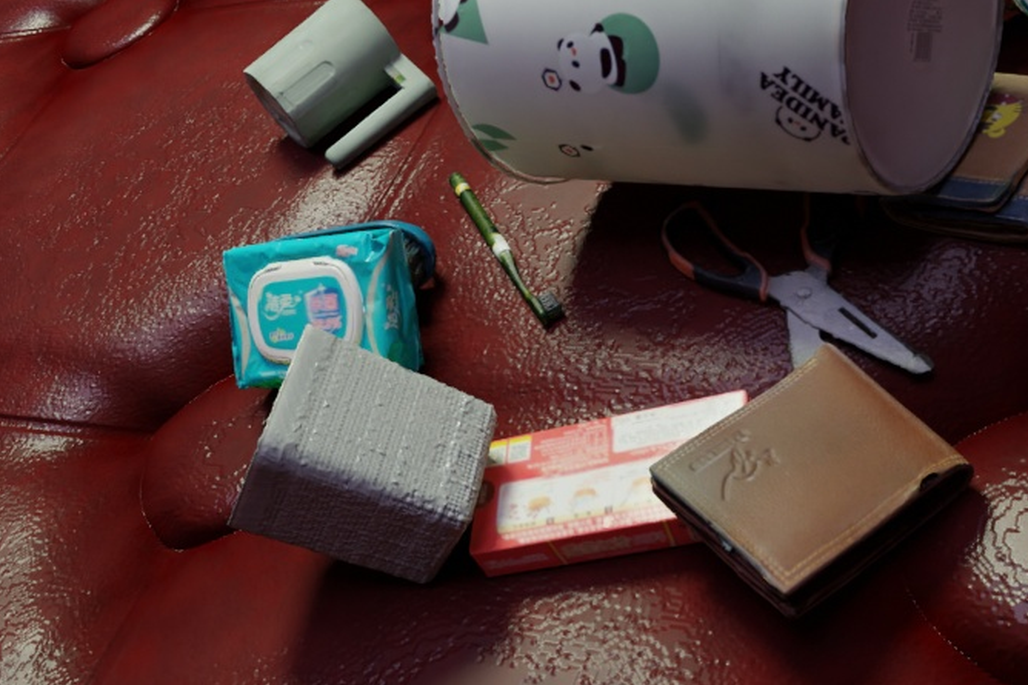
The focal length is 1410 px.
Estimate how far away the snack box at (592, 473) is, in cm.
73.6
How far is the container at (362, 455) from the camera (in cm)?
74.8
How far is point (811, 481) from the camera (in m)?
0.652
